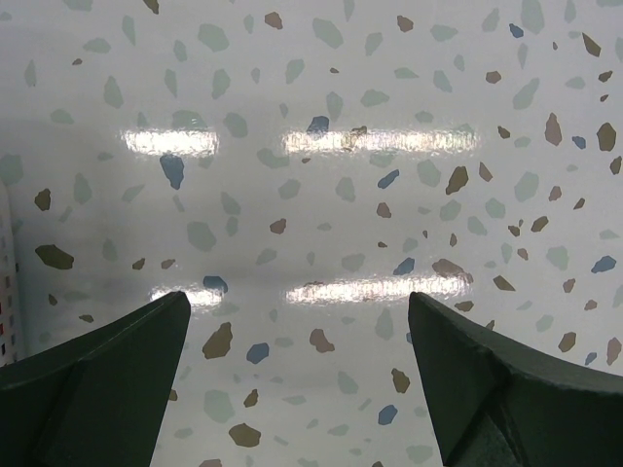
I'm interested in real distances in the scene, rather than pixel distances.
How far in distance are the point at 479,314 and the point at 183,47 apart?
0.823 ft

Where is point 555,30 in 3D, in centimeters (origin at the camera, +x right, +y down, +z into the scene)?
(15.2, -13.2, 24.1)

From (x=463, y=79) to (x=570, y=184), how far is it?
0.10 metres

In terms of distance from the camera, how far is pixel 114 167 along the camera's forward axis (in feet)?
0.71

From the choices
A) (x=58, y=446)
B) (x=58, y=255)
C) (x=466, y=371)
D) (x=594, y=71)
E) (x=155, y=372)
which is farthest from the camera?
(x=594, y=71)

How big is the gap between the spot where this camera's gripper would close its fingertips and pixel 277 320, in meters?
0.10

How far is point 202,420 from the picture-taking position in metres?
0.24

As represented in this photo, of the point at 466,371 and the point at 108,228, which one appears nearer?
the point at 466,371

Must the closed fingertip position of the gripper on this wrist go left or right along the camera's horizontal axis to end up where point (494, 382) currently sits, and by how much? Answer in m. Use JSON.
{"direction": "right", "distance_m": 0.045}

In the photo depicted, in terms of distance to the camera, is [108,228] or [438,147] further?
[438,147]

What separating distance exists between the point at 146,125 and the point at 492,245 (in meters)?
0.23

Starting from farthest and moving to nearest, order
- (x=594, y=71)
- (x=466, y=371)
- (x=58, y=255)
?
(x=594, y=71)
(x=58, y=255)
(x=466, y=371)

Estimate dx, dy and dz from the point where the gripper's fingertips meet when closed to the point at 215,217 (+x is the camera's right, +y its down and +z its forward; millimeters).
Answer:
(-53, -36, 79)

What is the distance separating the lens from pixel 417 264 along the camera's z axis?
0.814 feet

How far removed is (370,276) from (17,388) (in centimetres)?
20.1

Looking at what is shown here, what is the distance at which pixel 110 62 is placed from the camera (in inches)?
8.22

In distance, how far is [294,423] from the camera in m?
0.25

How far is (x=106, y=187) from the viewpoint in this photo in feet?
0.71

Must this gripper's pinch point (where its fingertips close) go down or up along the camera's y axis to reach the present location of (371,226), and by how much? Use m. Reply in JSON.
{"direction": "up", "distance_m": 0.031}

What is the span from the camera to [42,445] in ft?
0.22

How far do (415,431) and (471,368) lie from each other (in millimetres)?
206

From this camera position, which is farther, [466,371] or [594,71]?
[594,71]

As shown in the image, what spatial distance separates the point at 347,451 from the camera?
0.849ft

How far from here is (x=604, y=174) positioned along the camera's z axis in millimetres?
258

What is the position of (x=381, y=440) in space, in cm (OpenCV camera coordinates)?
(4.4, 14.1, 26.1)

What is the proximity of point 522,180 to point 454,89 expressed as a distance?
3.00 inches

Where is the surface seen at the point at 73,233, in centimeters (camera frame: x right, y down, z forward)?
(-14.1, -0.2, 21.7)
